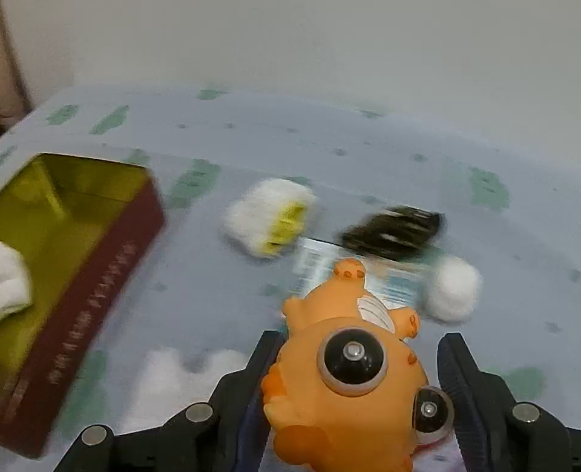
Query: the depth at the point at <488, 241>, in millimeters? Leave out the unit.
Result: 274
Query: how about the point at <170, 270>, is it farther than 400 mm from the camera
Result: No.
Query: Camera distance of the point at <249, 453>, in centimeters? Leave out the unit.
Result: 7.5
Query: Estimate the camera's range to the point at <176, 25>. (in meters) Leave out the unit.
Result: 0.419
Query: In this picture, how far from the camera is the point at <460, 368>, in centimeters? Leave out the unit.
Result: 8.6
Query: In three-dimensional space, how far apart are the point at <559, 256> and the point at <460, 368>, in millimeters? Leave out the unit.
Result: 251
